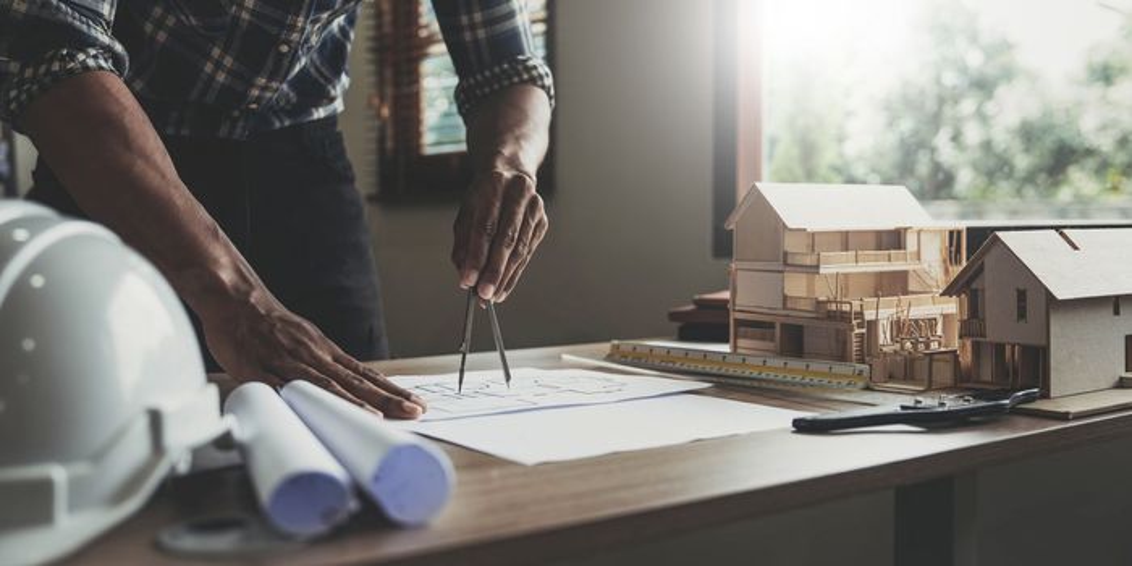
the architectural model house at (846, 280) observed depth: 1.91m
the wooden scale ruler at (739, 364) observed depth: 1.92m
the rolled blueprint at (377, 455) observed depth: 1.27m
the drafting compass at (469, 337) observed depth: 1.87m
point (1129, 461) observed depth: 2.44m
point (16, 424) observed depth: 1.21m
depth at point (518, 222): 1.93m
